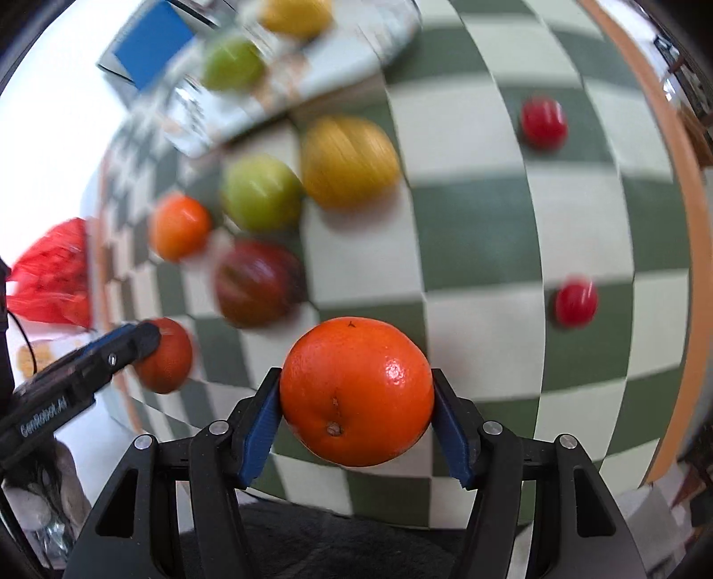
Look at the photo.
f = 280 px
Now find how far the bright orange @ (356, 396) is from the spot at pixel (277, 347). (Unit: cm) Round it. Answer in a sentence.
They're about 16 centimeters apart.
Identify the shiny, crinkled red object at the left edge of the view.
A red plastic bag
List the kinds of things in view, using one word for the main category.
Fruit
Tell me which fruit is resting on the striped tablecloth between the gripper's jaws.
The cloth under the round orange fruit at the gripper is checkered, not striped.
